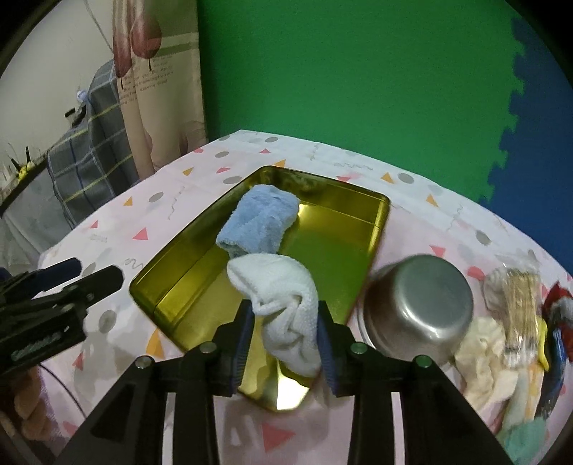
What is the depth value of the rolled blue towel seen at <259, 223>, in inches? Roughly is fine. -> 9 inches
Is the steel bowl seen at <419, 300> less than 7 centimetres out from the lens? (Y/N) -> N
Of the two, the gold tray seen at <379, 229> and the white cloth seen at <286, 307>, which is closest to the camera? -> the white cloth
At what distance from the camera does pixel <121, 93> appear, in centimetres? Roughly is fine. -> 34 centimetres
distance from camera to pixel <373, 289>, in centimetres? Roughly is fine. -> 19 centimetres
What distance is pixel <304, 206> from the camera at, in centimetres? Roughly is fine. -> 29 centimetres
